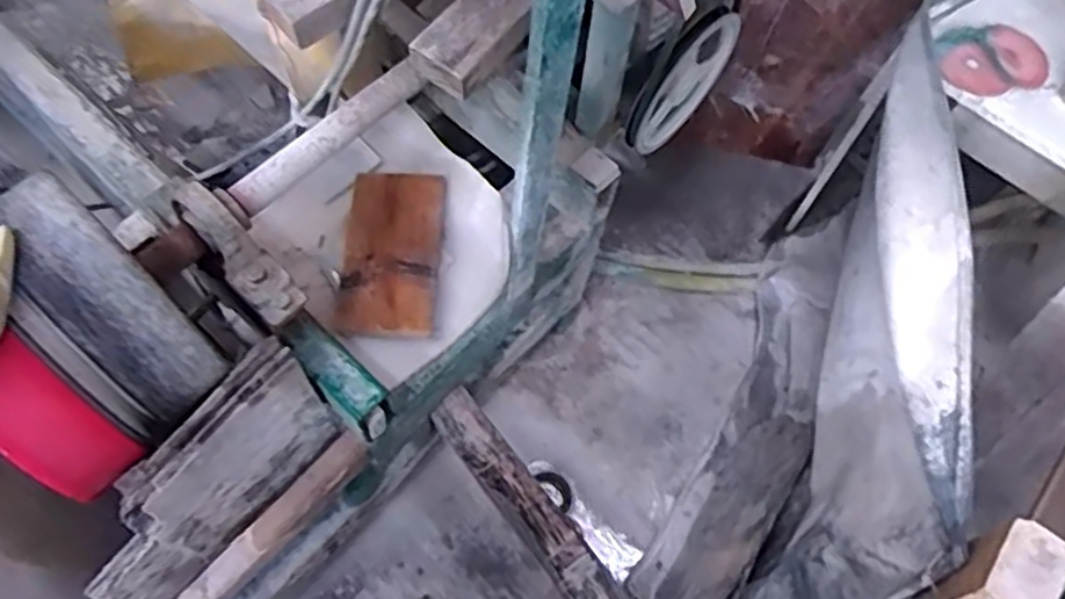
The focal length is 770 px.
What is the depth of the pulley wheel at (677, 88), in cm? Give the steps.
Endpoints: (730, 6), (636, 151)
Actual span ≈ 22.0 cm
Apparent span = √((730 - 636)² + (151 - 6)²) = 173 px
Distance from the camera = focal length × actual span / apparent span = 770 × 22.0 / 173 = 97.9 cm
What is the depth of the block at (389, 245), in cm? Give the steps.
Endpoints: (400, 173), (382, 337)
Actual span ≈ 21.8 cm
Apparent span = √((400 - 382)² + (337 - 173)²) = 165 px
Distance from the camera = focal length × actual span / apparent span = 770 × 21.8 / 165 = 101.7 cm
